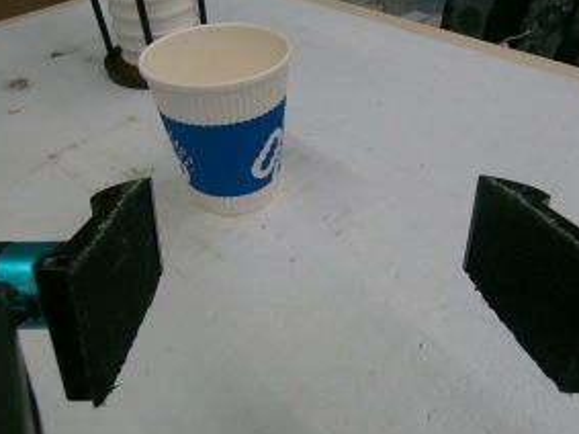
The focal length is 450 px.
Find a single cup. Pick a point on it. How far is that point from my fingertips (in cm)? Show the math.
Where the fingertips would meet: pixel (313, 254), depth ≈ 11.2 cm
Single cup: pixel (224, 115), depth ≈ 21.7 cm
Ahead = object depth − fingertip depth = 21.7 − 11.2 = 10.5 cm
Right of the fingertips ≈ -3.5 cm
Down from the fingertips ≈ -6.2 cm
Straight-line distance = √(ahead² + right² + down²) = √(10.5² + (-3.5)² + (-6.2)²) = 12.7 cm
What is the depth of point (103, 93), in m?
0.399
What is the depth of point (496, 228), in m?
0.098
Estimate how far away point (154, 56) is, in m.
0.240
